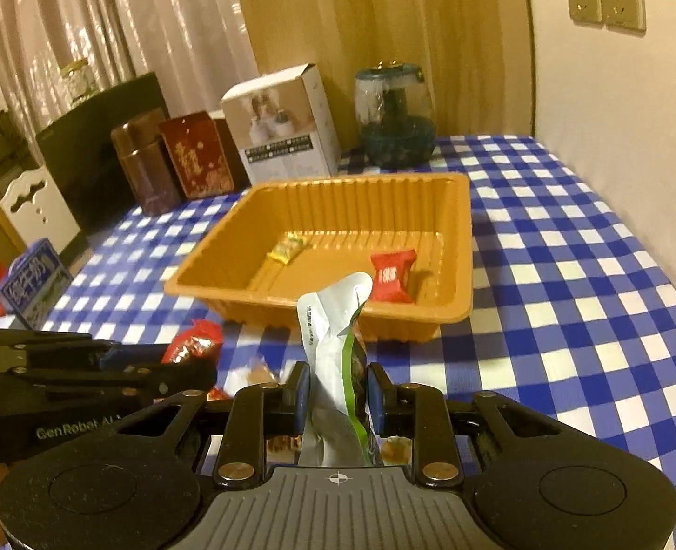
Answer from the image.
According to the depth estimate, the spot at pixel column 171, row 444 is 6.0 centimeters from the camera.
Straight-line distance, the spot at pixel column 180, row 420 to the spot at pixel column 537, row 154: 63.7 centimeters.
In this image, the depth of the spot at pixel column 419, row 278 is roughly 34.3 centimeters.
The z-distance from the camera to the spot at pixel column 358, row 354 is 13.9 centimeters.
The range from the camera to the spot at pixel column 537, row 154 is 51.3 centimeters.
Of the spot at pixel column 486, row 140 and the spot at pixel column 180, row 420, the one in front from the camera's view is the spot at pixel column 180, row 420.
